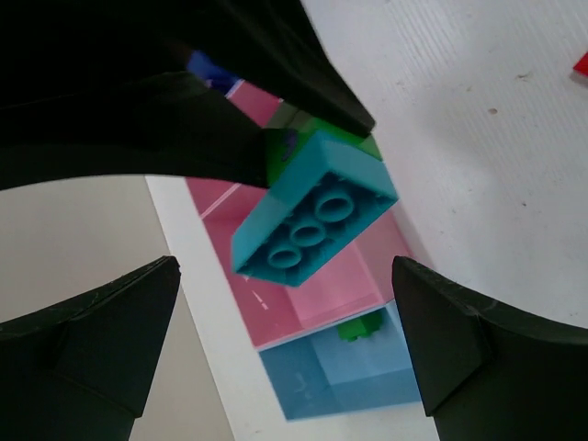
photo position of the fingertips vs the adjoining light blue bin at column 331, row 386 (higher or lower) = higher
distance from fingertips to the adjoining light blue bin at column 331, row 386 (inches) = 11
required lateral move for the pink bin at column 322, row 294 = right
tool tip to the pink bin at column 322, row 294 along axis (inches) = 4
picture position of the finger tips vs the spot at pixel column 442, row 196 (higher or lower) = lower
